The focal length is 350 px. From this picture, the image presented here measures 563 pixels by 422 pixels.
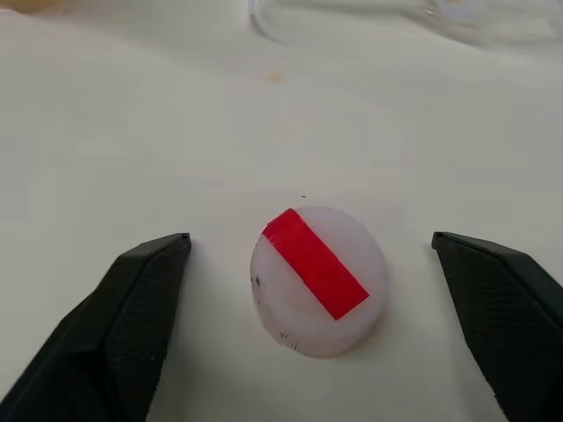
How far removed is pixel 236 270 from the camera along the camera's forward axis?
100 mm

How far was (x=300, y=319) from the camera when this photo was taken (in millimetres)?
82

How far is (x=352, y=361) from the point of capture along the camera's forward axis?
0.088 meters

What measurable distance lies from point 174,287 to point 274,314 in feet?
0.081

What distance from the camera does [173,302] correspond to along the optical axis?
81mm

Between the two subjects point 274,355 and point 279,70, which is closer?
point 274,355

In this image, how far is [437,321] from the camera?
9.3 cm

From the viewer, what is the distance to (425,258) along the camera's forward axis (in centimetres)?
10.3

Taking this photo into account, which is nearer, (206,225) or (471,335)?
(471,335)

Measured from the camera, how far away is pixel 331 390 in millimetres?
85

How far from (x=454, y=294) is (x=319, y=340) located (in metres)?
0.035

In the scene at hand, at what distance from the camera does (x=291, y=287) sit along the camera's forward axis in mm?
84

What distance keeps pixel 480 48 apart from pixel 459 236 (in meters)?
0.139

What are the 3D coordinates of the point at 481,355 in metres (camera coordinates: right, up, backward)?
(0.046, -0.032, -0.077)

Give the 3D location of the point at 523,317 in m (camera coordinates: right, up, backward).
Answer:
(0.047, -0.020, -0.065)

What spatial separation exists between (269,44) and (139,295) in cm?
14.0

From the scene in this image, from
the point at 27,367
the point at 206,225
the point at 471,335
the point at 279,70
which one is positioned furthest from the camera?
the point at 279,70

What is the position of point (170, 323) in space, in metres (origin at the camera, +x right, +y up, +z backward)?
(-0.024, -0.025, -0.078)

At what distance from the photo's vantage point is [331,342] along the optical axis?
83 millimetres

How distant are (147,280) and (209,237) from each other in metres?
0.034

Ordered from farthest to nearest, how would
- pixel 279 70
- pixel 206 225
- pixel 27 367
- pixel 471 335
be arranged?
pixel 279 70
pixel 206 225
pixel 471 335
pixel 27 367

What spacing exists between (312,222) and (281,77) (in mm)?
87

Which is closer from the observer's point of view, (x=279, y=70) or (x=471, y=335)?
(x=471, y=335)
